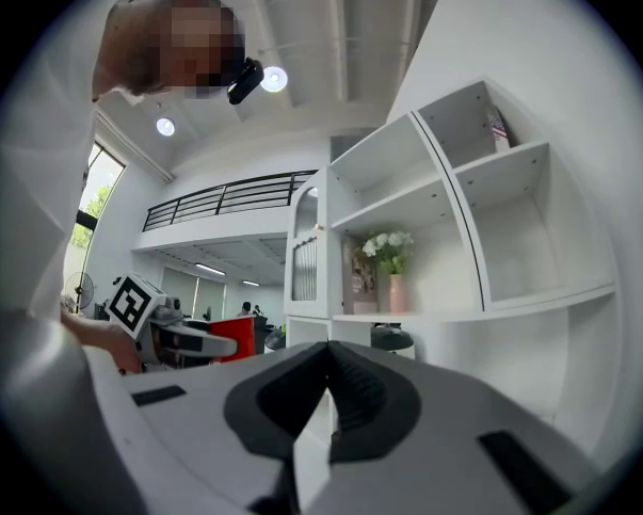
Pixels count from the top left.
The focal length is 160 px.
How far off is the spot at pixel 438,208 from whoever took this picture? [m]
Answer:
0.41
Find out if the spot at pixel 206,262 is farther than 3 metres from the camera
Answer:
Yes.
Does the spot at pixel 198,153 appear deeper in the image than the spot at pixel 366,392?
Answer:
Yes.
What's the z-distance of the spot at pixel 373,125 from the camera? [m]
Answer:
2.82
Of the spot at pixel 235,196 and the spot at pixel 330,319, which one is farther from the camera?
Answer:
spot at pixel 235,196
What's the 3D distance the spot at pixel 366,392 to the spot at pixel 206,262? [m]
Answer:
5.77
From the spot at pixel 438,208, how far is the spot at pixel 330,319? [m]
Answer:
0.49
